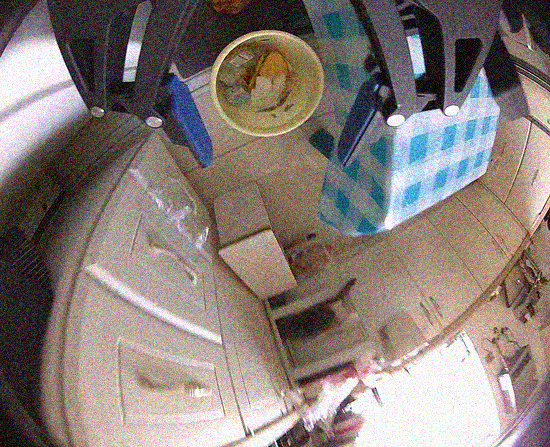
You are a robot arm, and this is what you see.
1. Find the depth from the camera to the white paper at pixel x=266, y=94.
46.2 cm
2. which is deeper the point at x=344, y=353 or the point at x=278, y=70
the point at x=344, y=353
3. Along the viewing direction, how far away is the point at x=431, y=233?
105.8 cm
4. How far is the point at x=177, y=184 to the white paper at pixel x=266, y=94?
32.1 cm
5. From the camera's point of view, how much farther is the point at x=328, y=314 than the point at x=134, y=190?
54.1 cm
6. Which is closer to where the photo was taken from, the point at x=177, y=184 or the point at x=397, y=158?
the point at x=397, y=158
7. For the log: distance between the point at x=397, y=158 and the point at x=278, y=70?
35.1 cm
